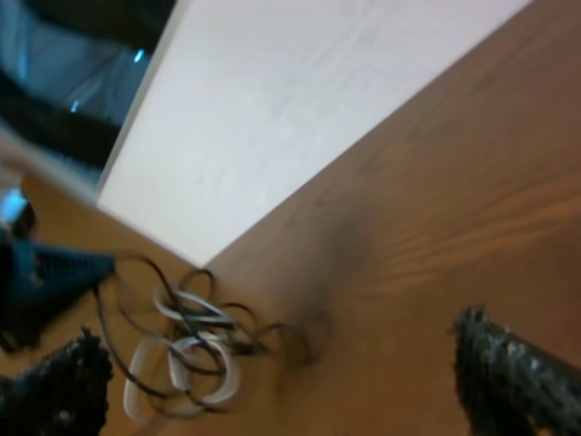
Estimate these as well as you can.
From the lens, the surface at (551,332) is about 10 inches away.
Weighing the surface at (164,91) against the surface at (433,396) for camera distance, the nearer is the surface at (433,396).
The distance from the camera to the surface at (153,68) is 28 inches.
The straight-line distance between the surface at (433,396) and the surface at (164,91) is 26 inches.
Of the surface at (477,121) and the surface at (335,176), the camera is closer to the surface at (477,121).
